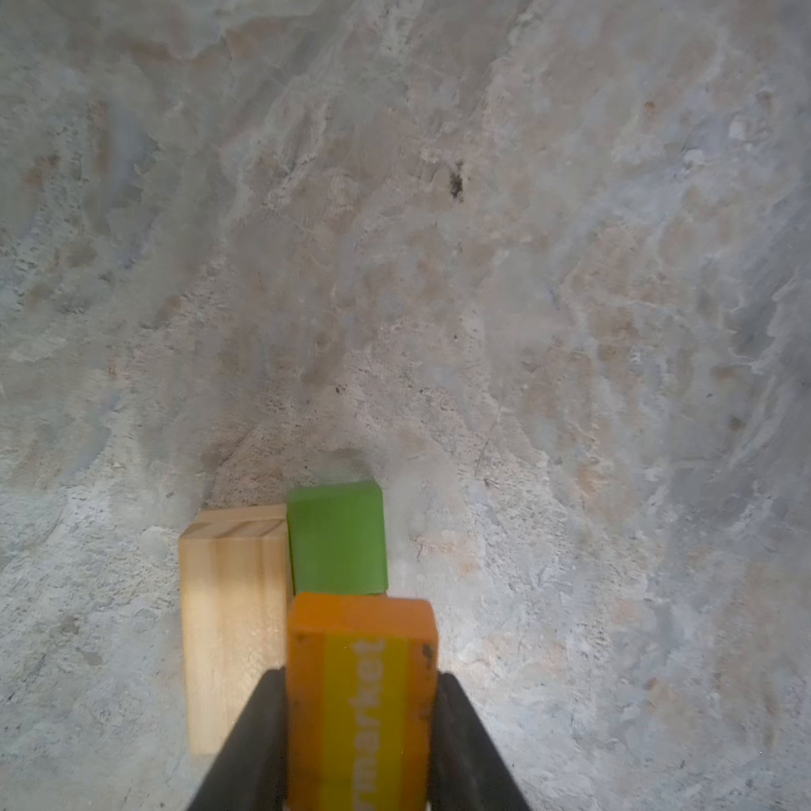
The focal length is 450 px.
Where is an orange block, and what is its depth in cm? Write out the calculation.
Pixel: (360, 643)
Edges: (288, 701), (432, 701)
Apparent span = 432 - 288 = 144 px
Real span ~ 2.5 cm
Depth = focal length * real span / apparent span = 450 * 2.5 / 144 = 7.8 cm
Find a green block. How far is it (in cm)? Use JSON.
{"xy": [338, 513], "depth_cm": 14.0}
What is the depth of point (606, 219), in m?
0.149
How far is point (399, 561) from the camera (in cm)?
15.9
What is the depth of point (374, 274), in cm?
14.7
